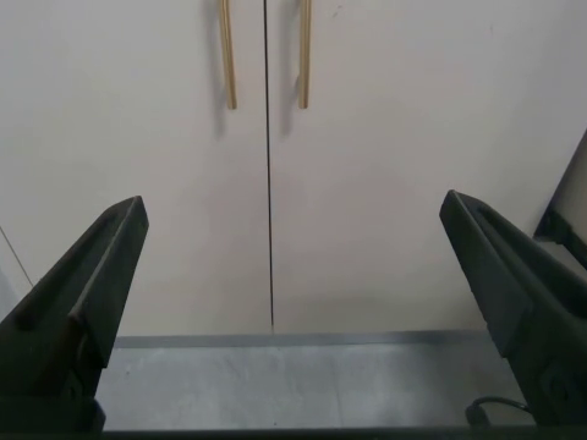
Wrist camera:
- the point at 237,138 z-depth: 19.5in
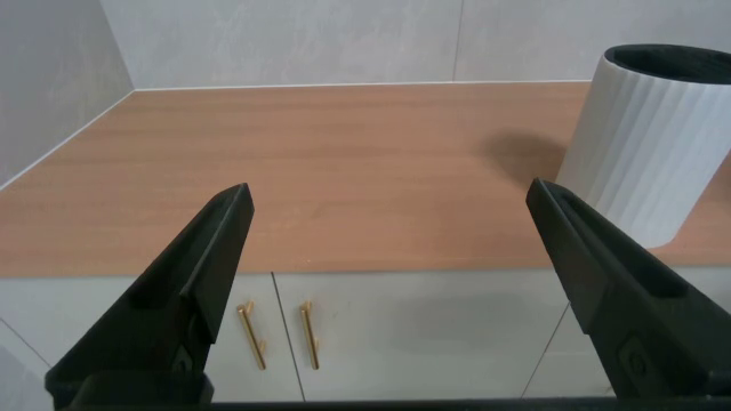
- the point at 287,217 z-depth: 19.8in
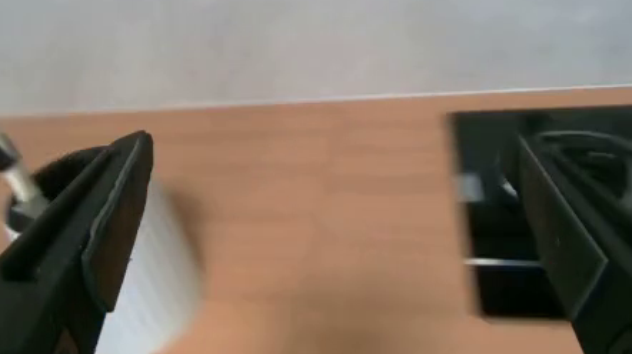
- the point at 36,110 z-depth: 42.6in
